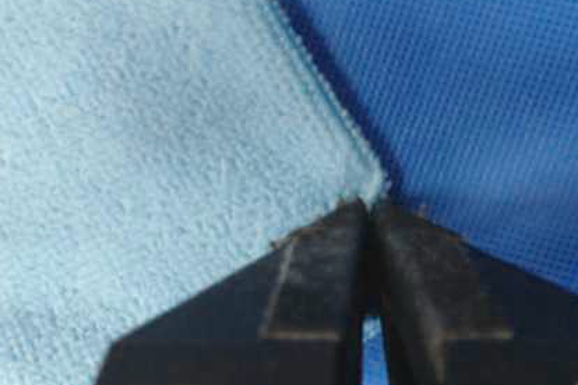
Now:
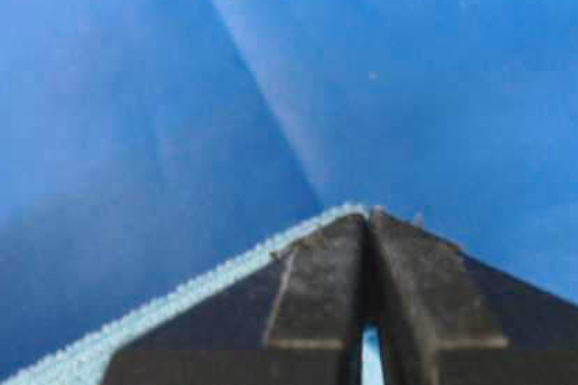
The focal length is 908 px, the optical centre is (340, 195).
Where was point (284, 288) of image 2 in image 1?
on the gripper
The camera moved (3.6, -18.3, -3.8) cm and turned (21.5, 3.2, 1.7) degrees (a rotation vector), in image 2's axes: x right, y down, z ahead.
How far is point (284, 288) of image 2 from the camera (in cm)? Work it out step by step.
Match in image 1: it moves with the camera, so can't triangulate
Depth ≈ 10.5 cm
